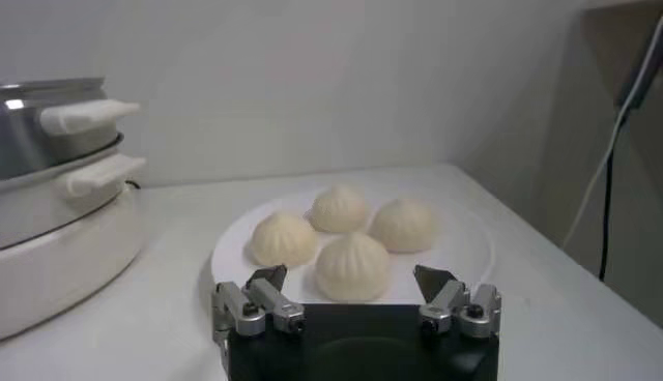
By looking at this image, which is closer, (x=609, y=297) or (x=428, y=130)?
(x=609, y=297)

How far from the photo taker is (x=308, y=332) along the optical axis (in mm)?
144

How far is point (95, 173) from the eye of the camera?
0.325 metres

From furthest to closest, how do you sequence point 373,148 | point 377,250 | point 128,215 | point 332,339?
point 373,148
point 128,215
point 377,250
point 332,339

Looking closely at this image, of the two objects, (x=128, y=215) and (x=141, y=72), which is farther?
(x=141, y=72)

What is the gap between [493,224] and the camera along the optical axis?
1.580 ft

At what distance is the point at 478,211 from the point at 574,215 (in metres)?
0.388

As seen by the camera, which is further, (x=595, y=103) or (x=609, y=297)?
(x=595, y=103)

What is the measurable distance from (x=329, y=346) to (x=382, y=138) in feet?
1.826

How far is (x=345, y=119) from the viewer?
0.641m

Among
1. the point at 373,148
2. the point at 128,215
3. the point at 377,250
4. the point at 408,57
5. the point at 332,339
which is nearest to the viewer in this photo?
the point at 332,339

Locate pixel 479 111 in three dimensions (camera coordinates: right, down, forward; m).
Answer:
(0.272, -0.152, 0.638)

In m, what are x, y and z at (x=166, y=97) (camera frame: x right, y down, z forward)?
(-0.313, -0.174, 0.625)

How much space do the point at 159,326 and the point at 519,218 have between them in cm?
47.8

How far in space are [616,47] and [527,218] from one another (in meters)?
0.358

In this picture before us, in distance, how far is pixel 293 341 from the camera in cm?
13.9

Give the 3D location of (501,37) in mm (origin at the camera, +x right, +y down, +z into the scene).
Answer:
(289, -267, 584)

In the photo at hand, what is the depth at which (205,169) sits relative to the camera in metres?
0.680

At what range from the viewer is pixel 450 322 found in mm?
149

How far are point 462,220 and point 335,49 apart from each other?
36.2cm

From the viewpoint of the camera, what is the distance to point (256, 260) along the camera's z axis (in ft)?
1.314

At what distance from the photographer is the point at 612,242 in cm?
68.7

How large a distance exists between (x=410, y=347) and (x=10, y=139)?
0.339 metres
